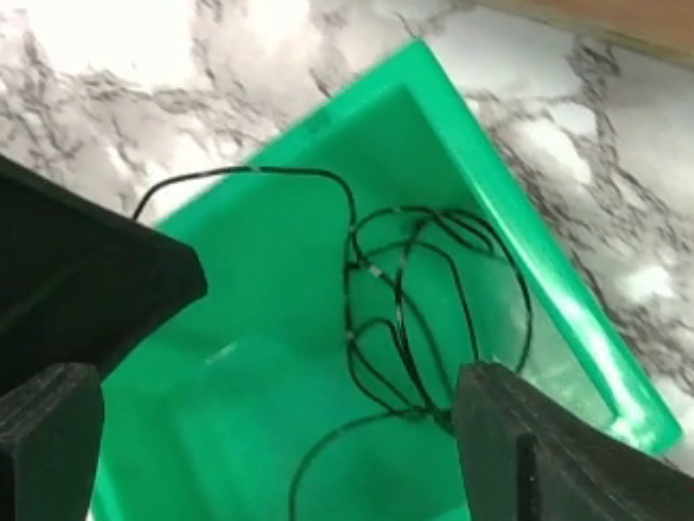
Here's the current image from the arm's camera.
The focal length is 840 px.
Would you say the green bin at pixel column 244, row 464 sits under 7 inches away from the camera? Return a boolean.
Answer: False
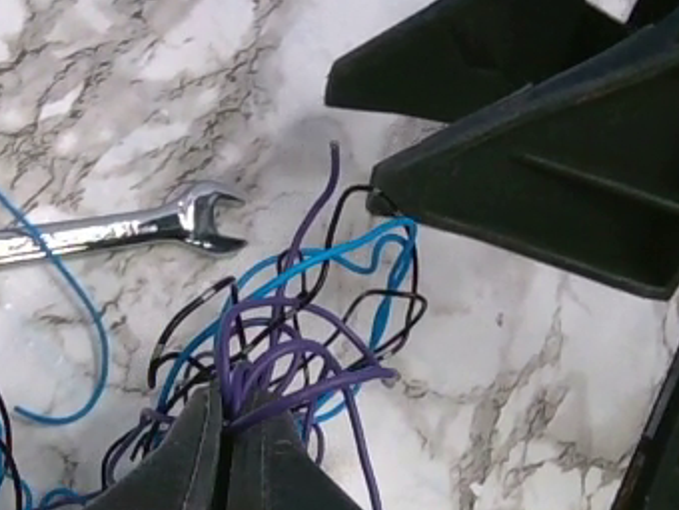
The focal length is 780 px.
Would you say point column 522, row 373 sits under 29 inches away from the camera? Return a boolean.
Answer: True
